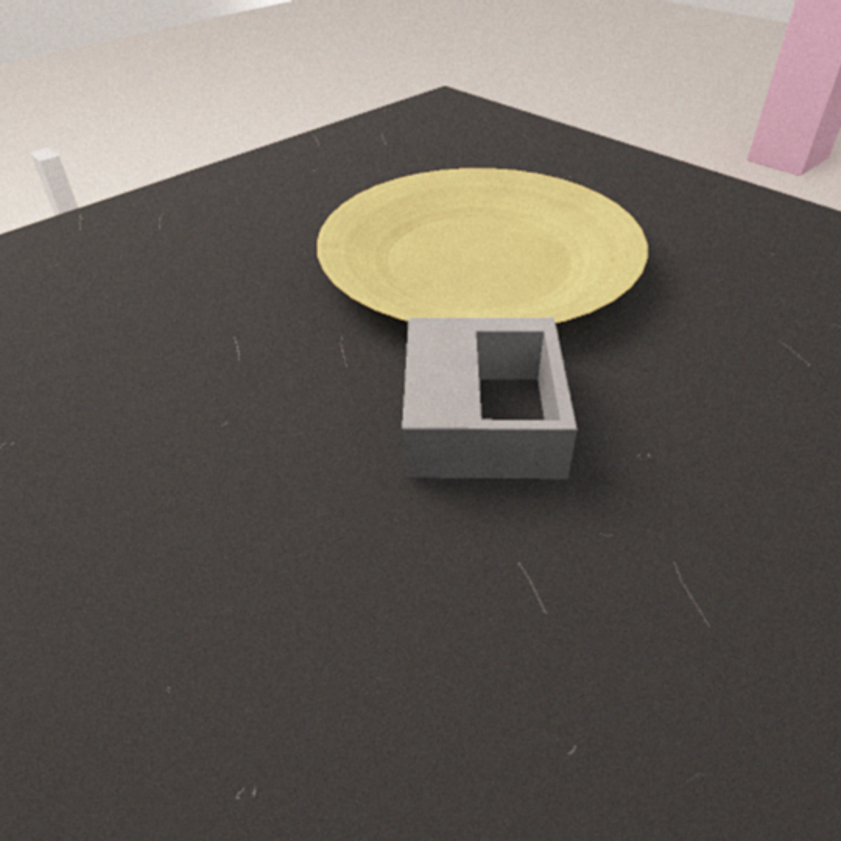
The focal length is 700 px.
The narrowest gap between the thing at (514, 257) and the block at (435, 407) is 0.005 m.
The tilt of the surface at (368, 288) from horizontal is 22 deg.
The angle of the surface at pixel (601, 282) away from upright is 68 deg.
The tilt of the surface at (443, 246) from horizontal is 0 deg.
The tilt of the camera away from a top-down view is 47 deg.
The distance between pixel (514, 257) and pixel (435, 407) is 0.212 m.
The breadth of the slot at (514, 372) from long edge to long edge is 0.039 m.
